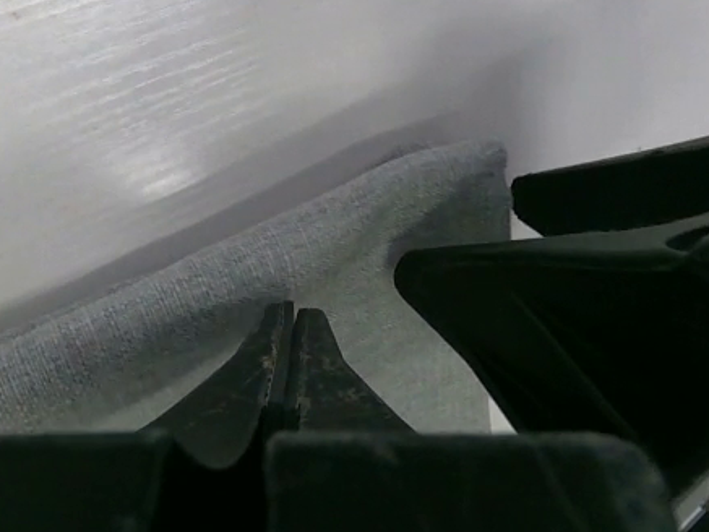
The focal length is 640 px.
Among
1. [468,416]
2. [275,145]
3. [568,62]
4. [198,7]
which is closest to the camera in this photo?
[198,7]

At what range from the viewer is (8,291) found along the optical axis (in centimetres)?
14.1

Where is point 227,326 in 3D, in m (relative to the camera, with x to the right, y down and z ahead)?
(-0.031, 0.015, 0.156)

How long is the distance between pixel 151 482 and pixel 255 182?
137 mm

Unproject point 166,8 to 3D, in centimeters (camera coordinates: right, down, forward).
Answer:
(-4.3, -5.9, 14.2)

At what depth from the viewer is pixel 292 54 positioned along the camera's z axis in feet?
0.54

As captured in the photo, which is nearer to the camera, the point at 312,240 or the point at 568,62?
the point at 312,240

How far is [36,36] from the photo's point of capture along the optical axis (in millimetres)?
128

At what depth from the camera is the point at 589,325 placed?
129 millimetres

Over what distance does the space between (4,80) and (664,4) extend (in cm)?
23.3

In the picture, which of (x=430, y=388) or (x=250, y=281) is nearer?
(x=250, y=281)

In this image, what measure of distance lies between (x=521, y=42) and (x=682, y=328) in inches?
4.97

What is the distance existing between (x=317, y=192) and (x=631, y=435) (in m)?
0.10

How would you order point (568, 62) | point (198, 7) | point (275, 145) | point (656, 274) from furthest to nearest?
point (568, 62) → point (275, 145) → point (198, 7) → point (656, 274)

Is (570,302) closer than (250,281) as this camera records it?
Yes

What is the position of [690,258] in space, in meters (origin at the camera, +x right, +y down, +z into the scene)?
(0.055, -0.001, 0.107)

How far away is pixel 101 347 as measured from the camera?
13.9cm

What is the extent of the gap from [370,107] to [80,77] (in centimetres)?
8.0

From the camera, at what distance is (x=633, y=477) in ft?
0.11

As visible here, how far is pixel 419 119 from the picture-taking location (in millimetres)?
194

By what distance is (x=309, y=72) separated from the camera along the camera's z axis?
0.550 feet

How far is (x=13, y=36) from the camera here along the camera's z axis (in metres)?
0.13
